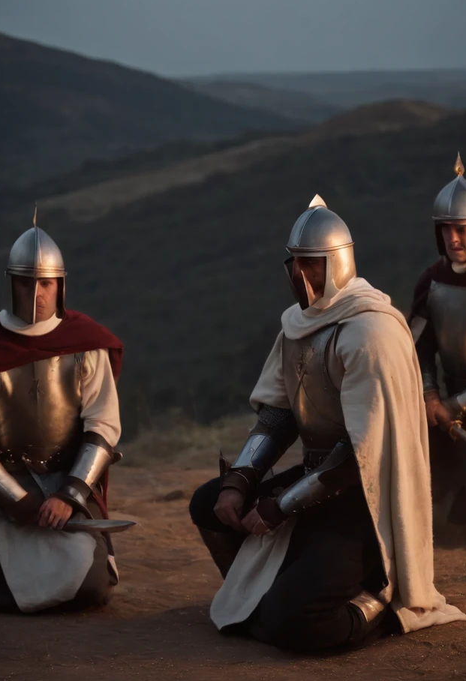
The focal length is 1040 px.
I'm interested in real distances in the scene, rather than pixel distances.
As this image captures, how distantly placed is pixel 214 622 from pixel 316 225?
1.80 meters

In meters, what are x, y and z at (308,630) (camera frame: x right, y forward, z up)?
(0.30, 4.17, -1.16)

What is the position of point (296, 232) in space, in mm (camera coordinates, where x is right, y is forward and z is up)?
(279, 4536, 472)

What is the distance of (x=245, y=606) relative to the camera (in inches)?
177

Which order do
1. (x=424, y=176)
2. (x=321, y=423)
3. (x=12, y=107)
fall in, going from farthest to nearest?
1. (x=12, y=107)
2. (x=424, y=176)
3. (x=321, y=423)

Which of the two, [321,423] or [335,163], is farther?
[335,163]

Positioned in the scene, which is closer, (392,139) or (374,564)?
(374,564)

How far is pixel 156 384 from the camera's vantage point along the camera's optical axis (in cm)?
1940

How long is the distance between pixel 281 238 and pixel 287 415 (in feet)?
76.4

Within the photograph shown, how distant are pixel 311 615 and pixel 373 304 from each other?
4.33ft

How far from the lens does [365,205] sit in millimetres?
28359

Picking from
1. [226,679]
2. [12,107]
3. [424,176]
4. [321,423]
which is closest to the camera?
[226,679]

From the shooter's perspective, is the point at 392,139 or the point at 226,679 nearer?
the point at 226,679

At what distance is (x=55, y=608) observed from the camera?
201 inches

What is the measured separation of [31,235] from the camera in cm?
515

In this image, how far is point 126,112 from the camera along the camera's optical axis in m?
58.1

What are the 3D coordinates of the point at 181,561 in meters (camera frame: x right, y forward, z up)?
(-0.31, 6.39, -1.35)

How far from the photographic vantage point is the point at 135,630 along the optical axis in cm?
473

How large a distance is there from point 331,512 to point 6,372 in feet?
5.81

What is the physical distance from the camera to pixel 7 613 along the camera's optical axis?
5053 millimetres

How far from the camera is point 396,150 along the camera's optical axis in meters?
32.7

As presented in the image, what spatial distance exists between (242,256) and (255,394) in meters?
22.8

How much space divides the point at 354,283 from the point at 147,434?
7328 mm
